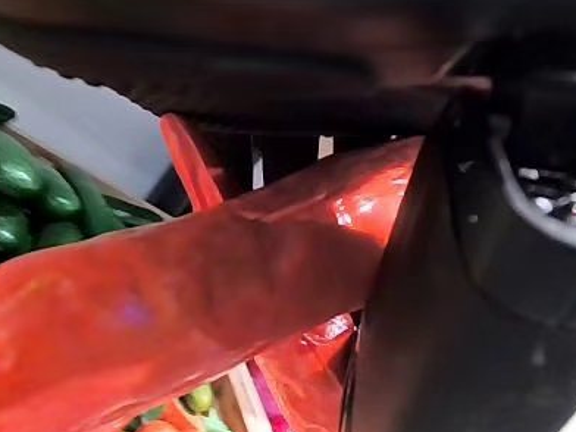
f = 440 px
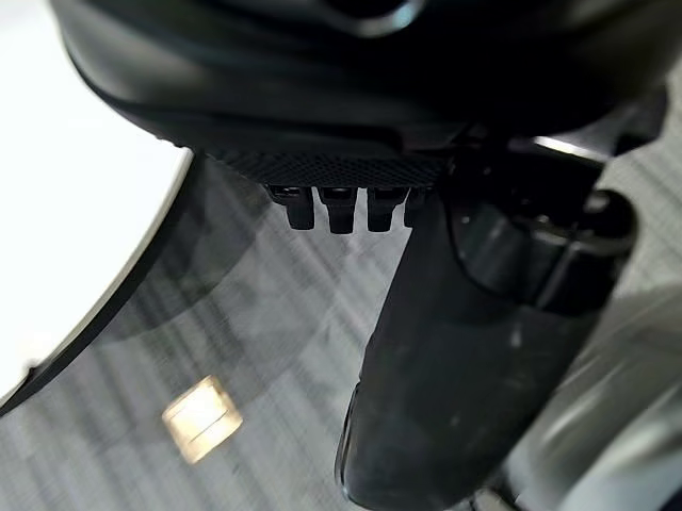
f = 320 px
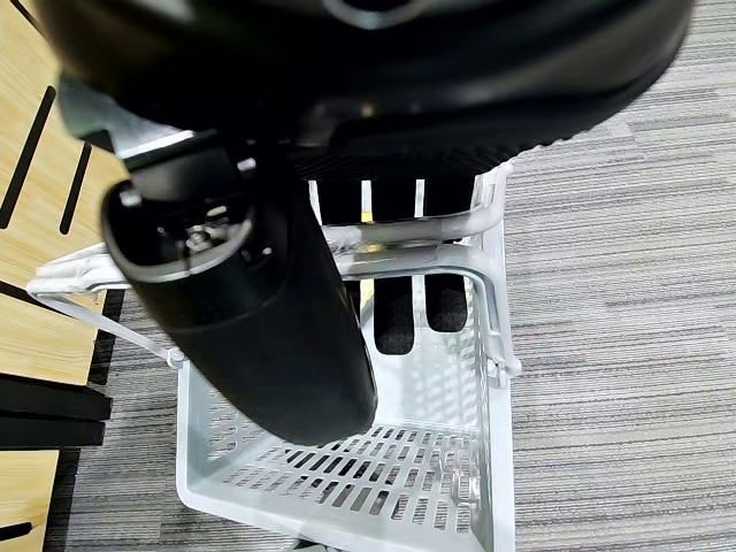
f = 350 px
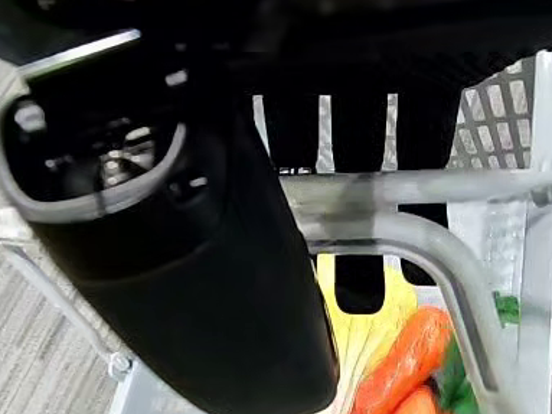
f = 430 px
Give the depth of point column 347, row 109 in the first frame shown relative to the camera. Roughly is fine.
0.08 metres
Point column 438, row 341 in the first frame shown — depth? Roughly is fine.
0.06 metres
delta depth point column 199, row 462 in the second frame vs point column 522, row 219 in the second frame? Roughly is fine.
0.60 metres
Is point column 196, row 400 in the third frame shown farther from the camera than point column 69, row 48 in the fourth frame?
Yes
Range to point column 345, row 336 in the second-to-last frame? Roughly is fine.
0.08 metres
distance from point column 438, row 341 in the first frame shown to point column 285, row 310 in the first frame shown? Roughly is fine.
0.03 metres
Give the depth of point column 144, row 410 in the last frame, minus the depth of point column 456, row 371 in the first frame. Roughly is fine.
0.25 metres
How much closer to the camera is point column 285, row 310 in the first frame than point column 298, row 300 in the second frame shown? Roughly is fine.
0.60 metres
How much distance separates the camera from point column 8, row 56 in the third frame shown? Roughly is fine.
0.52 metres
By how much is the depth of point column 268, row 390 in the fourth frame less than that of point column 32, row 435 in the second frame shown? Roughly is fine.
0.63 metres
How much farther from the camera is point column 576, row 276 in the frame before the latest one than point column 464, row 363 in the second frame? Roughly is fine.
0.58 metres
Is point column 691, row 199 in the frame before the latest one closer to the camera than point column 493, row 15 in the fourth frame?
No
